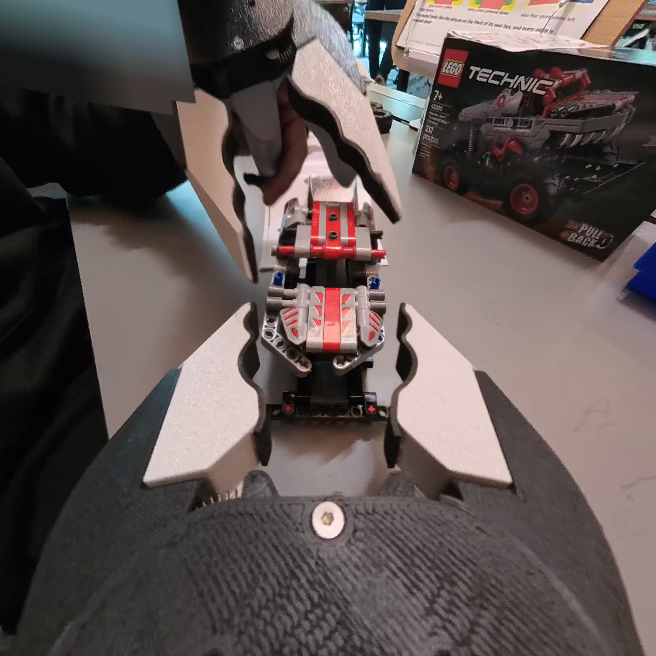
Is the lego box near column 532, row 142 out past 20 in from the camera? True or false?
false
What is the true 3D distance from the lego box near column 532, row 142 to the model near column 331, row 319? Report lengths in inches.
12.5 in
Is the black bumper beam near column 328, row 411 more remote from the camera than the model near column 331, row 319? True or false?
true
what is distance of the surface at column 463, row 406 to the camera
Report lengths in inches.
3.0 in
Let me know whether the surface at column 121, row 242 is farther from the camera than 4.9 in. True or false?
true
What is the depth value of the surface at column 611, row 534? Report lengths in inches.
5.6 in
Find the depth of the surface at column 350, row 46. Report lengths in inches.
5.7 in
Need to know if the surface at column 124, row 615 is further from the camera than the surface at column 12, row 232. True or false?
false
